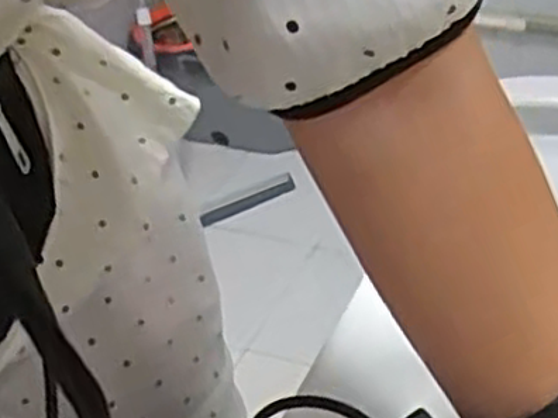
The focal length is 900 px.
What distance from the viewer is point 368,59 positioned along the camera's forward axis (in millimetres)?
286

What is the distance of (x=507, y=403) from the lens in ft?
1.010

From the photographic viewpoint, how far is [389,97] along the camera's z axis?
309mm

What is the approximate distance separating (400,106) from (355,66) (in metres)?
0.029

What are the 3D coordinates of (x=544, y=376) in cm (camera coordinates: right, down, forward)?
(9.2, 5.8, 30.3)

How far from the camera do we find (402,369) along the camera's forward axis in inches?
18.35

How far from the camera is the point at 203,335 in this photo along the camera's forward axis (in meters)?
0.568

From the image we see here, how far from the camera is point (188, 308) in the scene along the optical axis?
0.560m

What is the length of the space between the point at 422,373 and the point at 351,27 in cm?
23.6

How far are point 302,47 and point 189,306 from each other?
30.7 cm

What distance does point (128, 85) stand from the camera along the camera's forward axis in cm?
50.8

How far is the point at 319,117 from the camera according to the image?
321 mm

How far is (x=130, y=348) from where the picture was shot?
1.735 feet

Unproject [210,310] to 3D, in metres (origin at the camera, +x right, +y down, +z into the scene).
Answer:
(-0.042, 0.064, 0.575)

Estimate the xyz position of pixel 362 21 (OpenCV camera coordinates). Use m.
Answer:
(0.026, -0.057, 0.279)
